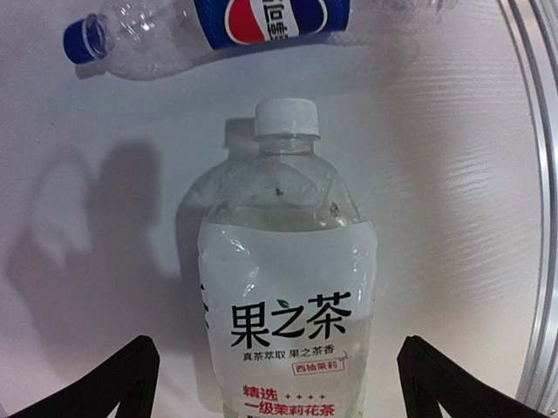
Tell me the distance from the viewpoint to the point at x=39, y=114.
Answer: 18.7 centimeters
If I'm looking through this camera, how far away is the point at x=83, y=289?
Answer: 20.2 centimeters
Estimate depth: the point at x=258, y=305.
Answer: 11.0 centimeters
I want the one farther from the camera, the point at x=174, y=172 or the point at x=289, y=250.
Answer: The point at x=174, y=172
